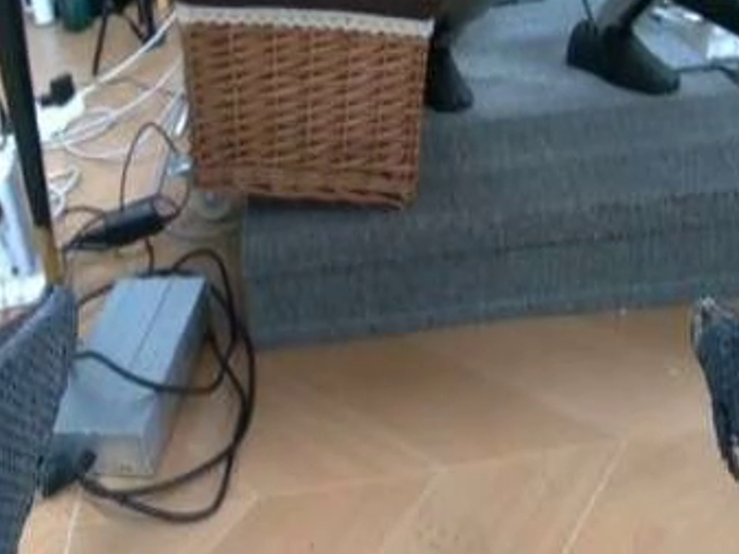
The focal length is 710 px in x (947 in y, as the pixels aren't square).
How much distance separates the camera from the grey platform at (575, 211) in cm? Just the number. 90.0
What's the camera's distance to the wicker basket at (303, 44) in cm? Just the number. 83.0
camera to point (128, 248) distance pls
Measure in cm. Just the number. 112.2
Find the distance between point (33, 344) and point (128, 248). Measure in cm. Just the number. 107.9
